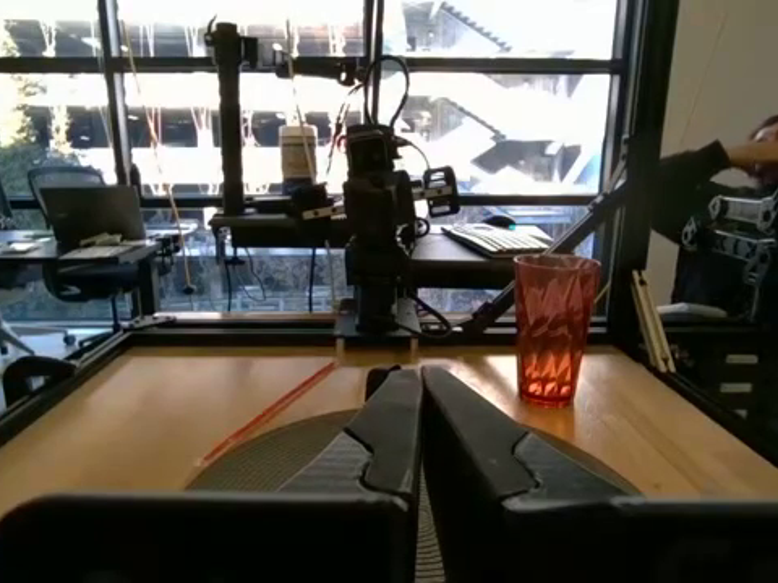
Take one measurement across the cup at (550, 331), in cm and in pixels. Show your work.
True size ≈ 7.4 cm
Edges: (517, 331), (587, 331)
Size in the image = 587 − 517 = 70 px
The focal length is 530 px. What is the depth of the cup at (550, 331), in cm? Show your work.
Depth = focal length × true size ÷ size in the image = 530 × 7.4 ÷ 70 = 56.0 cm
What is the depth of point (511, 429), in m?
0.07
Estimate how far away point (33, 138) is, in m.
3.14
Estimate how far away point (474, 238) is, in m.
1.25
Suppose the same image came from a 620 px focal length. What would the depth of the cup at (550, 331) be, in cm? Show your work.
Depth = focal length × true size ÷ size in the image = 620 × 7.4 ÷ 70 = 65.5 cm
